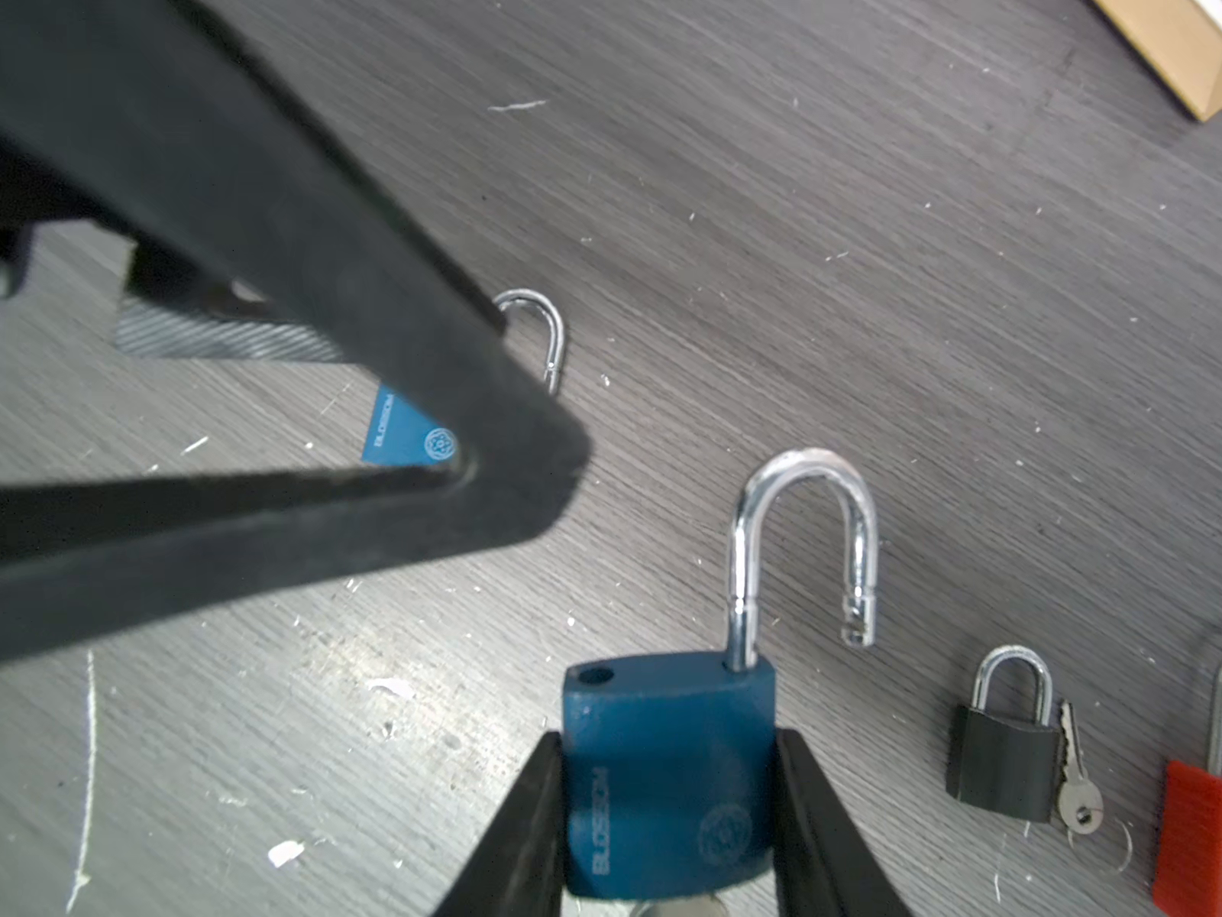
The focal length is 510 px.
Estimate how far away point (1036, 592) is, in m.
0.186
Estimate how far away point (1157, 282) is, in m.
0.201
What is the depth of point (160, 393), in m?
0.194
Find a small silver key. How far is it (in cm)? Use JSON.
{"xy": [1081, 804], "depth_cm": 17.7}
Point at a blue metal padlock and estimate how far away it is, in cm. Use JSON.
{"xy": [669, 720], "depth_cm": 8.3}
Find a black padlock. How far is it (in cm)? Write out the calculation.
Position in the image: (1005, 756)
Edge pixels: (953, 723), (1062, 738)
Size in the image = √((1062 - 953)² + (738 - 723)²) = 110 px
True size ≈ 3.6 cm
Distance = focal length × true size / size in the image = 510 × 3.6 / 110 = 16.7 cm
